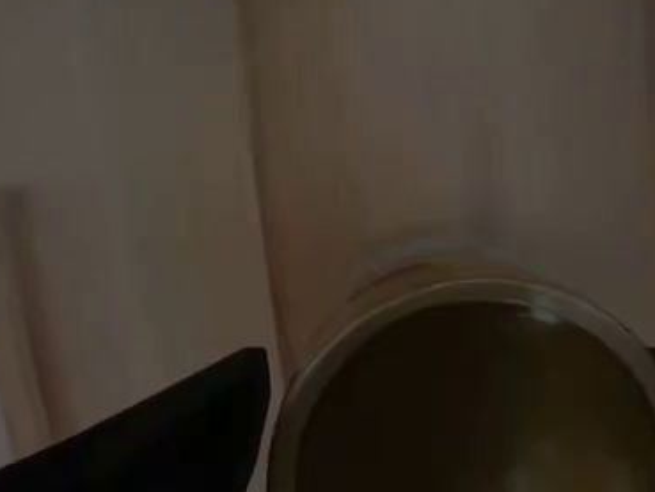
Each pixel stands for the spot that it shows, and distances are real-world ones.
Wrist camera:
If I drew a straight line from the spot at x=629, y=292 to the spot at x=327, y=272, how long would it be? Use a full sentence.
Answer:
The spot at x=629, y=292 and the spot at x=327, y=272 are 3.9 inches apart.
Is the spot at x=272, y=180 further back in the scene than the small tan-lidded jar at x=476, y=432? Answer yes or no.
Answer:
Yes
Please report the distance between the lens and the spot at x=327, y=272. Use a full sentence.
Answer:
The distance from the camera to the spot at x=327, y=272 is 7.4 inches.
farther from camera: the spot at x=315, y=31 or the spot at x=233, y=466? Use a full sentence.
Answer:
Comparing the spot at x=315, y=31 with the spot at x=233, y=466, the object at greater depth is the spot at x=315, y=31.
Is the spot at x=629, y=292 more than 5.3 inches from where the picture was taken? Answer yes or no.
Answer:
Yes
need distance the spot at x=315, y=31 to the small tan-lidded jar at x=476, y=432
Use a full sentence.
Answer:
The distance of the spot at x=315, y=31 from the small tan-lidded jar at x=476, y=432 is about 5.4 inches.
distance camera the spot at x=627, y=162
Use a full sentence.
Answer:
In this image, the depth of the spot at x=627, y=162 is roughly 6.9 inches.
